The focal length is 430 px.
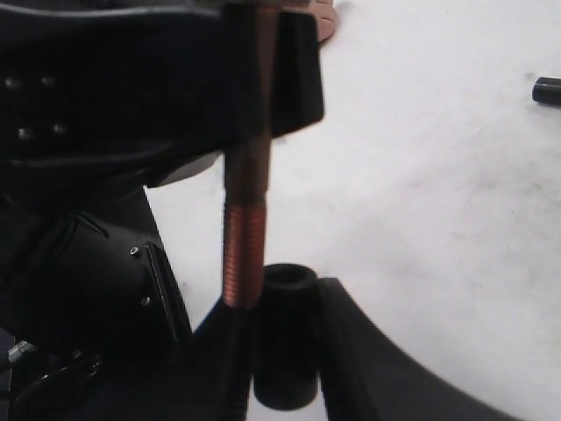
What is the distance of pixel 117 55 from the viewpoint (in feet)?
0.309

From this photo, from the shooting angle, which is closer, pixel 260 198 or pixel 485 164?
pixel 260 198

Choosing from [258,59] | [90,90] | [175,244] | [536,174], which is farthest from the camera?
[175,244]

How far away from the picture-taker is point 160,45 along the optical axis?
0.085 meters

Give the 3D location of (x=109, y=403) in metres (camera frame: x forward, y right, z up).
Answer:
(0.325, -0.128, -0.158)

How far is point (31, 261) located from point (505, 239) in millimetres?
315

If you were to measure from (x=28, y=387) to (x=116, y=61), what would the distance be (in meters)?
0.343

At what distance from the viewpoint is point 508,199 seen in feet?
0.927

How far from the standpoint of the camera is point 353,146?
38.9 centimetres

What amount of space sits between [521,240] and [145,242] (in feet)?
1.105

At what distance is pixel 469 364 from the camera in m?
0.232

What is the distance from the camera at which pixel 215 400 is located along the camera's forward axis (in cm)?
6.6

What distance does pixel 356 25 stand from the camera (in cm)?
53.0

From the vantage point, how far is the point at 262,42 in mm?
77

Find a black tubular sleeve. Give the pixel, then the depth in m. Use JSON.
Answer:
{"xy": [287, 294], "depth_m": 0.105}

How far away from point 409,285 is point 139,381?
0.209 meters

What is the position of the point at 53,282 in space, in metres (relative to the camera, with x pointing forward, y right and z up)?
(0.317, -0.166, -0.066)

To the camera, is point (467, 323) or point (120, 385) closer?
point (467, 323)
